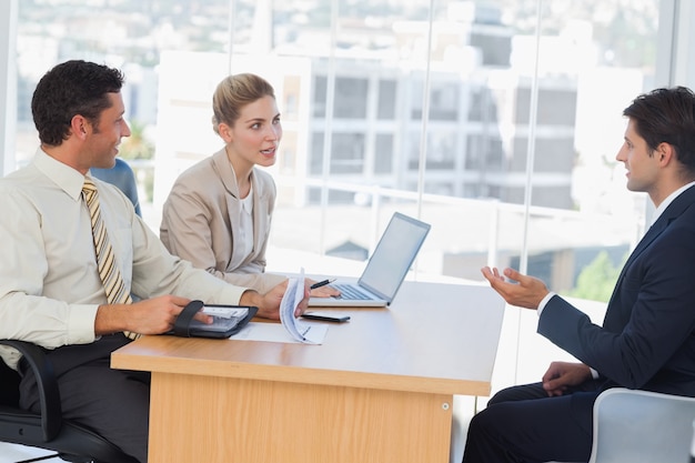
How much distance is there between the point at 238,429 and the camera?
2197 mm

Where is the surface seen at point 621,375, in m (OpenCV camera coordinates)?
(0.62, 0.33, 2.23)

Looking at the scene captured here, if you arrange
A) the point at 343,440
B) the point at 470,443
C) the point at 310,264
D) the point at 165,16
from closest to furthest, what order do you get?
the point at 343,440
the point at 470,443
the point at 310,264
the point at 165,16

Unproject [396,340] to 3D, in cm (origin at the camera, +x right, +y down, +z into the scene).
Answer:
(12, 27, 240)

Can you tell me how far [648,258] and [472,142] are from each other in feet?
28.8

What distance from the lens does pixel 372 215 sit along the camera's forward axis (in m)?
6.43

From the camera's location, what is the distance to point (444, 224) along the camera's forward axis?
466 inches

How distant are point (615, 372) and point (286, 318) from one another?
0.77 metres

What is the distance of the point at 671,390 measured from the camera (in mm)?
2285

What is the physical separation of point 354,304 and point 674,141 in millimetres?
990

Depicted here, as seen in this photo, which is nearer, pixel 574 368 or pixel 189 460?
pixel 189 460

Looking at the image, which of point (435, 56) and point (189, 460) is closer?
point (189, 460)

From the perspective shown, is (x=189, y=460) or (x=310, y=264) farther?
(x=310, y=264)

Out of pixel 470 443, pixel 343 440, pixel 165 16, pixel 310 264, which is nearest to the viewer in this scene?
pixel 343 440

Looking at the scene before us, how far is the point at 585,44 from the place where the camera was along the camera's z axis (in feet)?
22.4

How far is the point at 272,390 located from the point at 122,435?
1.58 feet

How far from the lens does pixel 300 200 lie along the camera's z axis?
708cm

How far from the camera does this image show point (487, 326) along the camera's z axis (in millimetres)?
2637

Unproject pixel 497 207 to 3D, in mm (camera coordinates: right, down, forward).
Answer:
(888, -144, 5785)

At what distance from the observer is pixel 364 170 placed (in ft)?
30.5

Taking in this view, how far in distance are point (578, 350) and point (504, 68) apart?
7.83 meters

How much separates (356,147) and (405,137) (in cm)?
158

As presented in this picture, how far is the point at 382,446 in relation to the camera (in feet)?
7.09
